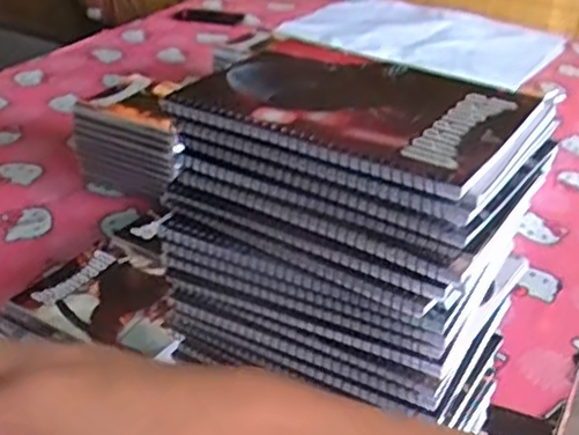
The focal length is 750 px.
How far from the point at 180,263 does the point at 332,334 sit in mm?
113

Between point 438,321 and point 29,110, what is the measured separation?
3.973 ft

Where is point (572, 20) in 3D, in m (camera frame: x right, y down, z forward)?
(0.807, -0.562, 2.109)

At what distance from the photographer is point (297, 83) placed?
49.3cm

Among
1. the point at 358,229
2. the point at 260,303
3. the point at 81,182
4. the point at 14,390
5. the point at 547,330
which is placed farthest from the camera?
the point at 81,182

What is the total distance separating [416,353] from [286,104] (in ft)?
0.566

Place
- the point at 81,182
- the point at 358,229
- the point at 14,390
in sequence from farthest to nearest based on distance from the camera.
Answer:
the point at 81,182 > the point at 358,229 > the point at 14,390

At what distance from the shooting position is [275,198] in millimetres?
447

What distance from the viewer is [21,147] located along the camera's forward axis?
52.10 inches

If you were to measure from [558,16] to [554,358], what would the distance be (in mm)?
1531

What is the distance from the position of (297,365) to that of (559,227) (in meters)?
0.786

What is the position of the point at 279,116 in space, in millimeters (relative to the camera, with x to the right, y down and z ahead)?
(-6, -59, 442)

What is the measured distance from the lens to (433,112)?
45.7 centimetres

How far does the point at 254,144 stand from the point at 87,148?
79.6 cm

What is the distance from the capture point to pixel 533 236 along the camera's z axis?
113.1 cm

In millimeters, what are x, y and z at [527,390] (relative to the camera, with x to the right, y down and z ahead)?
(273, 198, 851)

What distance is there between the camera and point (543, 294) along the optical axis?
1.005 metres

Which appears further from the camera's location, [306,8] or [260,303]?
[306,8]

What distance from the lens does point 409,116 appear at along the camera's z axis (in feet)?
1.452

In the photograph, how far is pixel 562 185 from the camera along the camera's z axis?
4.166 ft

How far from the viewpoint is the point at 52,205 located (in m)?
1.149

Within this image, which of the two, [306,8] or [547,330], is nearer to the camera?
[547,330]

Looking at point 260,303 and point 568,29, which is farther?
point 568,29
